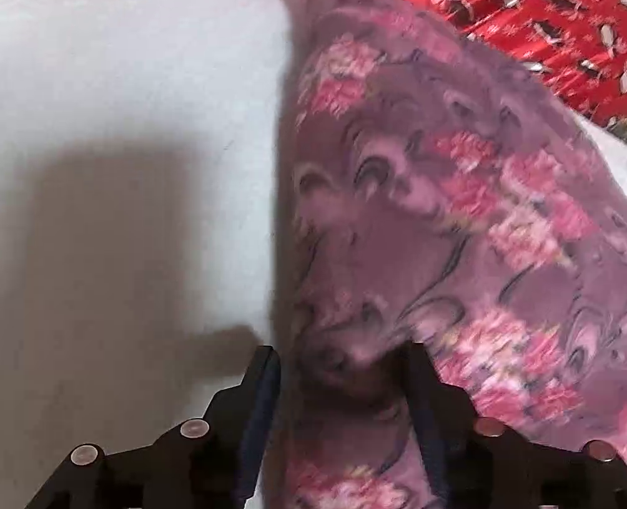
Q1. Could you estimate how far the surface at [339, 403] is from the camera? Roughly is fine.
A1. The depth is 12 centimeters.

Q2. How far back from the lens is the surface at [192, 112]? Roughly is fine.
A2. 18 centimeters from the camera.

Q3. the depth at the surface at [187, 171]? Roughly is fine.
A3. Maybe 17 centimeters.

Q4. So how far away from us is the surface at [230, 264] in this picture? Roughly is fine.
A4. Approximately 16 centimeters.

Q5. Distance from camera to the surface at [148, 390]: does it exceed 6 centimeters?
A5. yes

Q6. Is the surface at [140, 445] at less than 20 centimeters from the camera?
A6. yes

